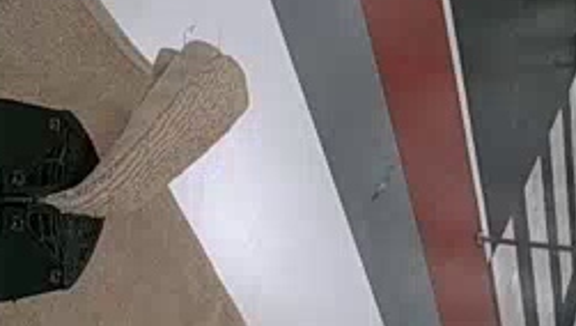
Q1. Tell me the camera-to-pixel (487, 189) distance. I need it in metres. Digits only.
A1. 3.39

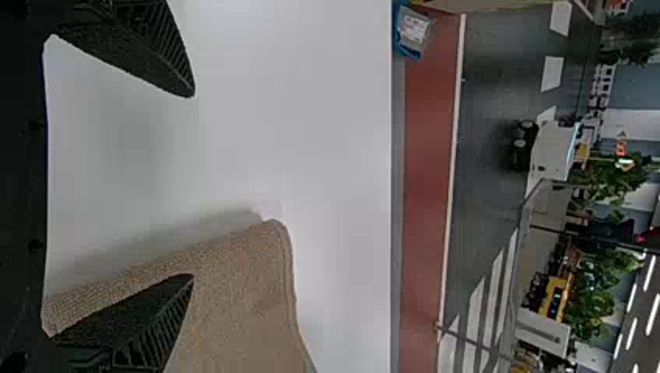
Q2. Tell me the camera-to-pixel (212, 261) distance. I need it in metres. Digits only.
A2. 0.28

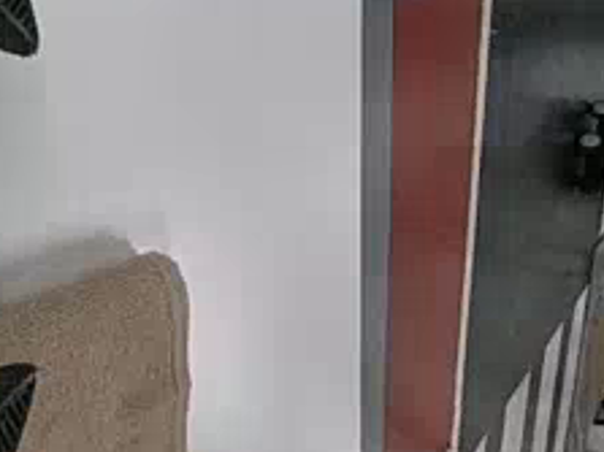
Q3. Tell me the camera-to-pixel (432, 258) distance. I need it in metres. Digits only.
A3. 2.72

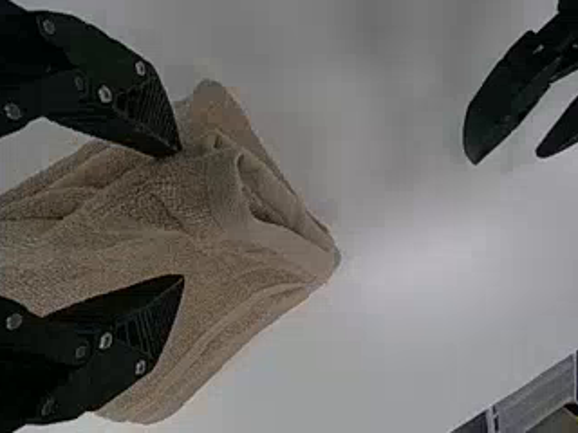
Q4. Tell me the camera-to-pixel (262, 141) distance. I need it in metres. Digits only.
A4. 0.29

